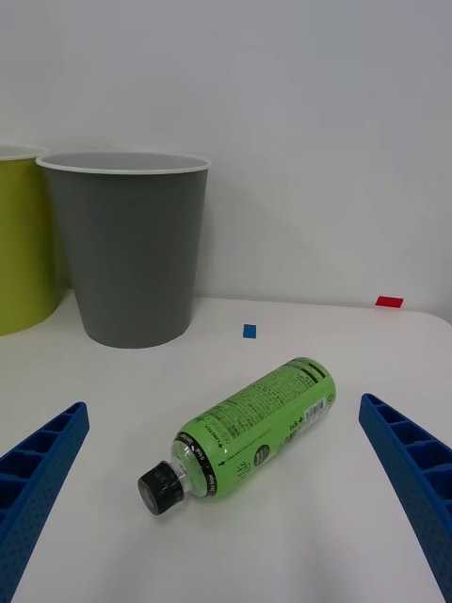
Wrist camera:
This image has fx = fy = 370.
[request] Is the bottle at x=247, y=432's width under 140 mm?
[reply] yes
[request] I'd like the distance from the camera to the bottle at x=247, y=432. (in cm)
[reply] The depth is 29.8 cm.
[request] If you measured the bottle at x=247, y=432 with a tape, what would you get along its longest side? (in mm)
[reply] Looks like 204 mm.
